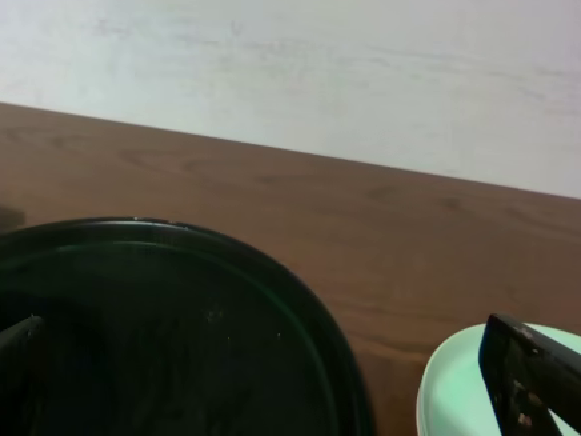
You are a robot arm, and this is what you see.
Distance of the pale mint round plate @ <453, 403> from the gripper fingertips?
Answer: 0.230 meters.
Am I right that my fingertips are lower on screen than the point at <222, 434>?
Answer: No.
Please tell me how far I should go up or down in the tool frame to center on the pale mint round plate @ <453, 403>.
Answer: Down 0.157 meters.
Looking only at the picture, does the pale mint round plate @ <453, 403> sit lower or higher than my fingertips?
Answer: Lower.
